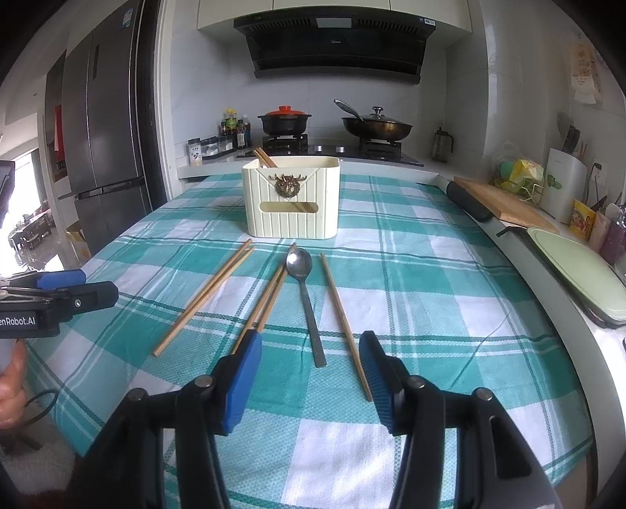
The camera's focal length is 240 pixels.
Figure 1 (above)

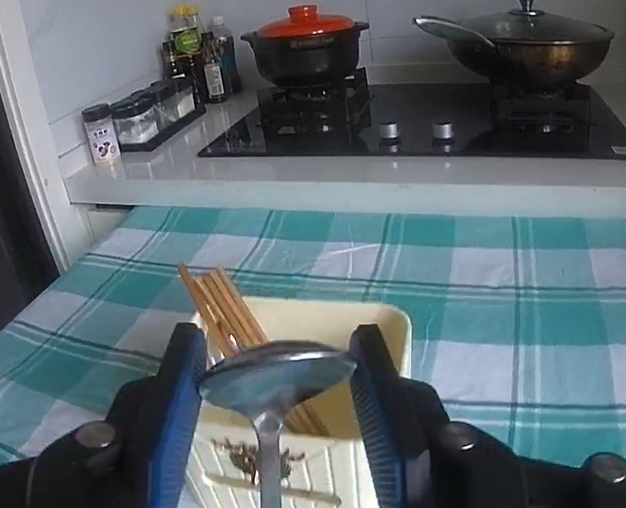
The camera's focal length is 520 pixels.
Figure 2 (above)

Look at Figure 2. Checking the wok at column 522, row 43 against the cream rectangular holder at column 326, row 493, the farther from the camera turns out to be the wok.
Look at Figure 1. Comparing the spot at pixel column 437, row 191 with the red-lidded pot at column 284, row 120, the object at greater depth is the red-lidded pot at column 284, row 120.
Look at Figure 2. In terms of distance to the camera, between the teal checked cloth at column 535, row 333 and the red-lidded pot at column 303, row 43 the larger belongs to the red-lidded pot.
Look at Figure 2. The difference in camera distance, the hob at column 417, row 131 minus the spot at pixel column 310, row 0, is -0.282 metres.
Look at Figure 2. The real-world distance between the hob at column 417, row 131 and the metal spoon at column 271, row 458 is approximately 0.806 metres.
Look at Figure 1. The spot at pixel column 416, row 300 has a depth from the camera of 0.283 metres.
